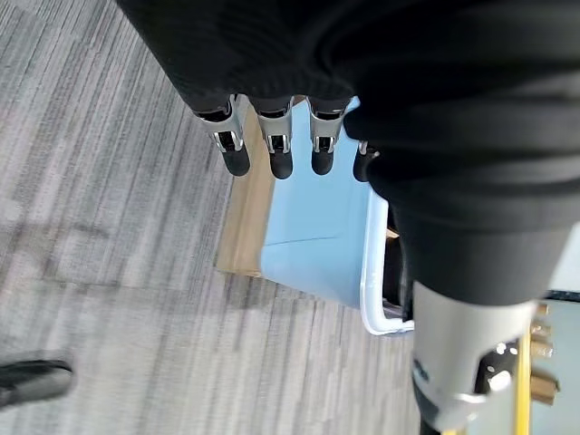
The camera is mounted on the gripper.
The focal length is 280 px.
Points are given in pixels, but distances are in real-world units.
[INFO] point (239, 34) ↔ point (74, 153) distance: 58.5cm.
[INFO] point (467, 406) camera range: 8.4cm.
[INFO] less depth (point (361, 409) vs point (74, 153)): Point (74, 153).
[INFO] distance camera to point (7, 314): 44.3cm.
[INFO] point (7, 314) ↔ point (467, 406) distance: 62.4cm.
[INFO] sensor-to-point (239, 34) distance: 6.2cm.
